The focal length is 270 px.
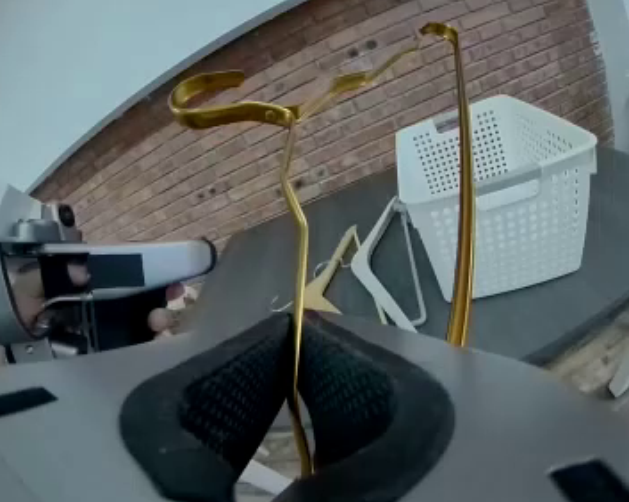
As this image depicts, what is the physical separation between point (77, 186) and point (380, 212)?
140.9 centimetres

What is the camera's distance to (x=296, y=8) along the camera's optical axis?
0.66 metres

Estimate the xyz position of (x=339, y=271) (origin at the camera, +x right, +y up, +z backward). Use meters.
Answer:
(0.057, -0.048, -0.632)

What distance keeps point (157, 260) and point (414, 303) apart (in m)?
0.42

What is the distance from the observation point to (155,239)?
1.18 m

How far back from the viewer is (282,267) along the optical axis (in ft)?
2.49

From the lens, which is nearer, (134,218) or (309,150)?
(309,150)

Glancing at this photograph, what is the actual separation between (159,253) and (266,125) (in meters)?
0.88

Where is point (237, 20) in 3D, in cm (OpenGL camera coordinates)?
(-22.9, 68.0, -59.2)

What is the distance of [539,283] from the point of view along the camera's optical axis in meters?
0.36

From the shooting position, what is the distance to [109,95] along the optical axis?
70.3 centimetres

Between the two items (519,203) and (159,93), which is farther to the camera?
(159,93)

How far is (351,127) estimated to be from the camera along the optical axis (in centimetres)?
89.6

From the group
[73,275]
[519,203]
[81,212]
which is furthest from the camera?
[81,212]

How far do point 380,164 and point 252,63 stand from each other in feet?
2.00

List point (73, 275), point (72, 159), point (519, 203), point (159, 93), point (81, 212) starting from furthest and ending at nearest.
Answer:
point (81, 212) → point (72, 159) → point (159, 93) → point (519, 203) → point (73, 275)

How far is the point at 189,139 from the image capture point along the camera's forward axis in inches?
36.32

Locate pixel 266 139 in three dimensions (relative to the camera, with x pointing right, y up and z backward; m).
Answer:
(-0.179, 0.408, -0.924)

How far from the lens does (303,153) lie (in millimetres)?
953

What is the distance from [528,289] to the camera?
14.43 inches

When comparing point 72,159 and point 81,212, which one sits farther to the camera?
point 81,212

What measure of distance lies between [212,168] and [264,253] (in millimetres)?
427

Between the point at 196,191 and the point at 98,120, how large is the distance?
19.26 inches
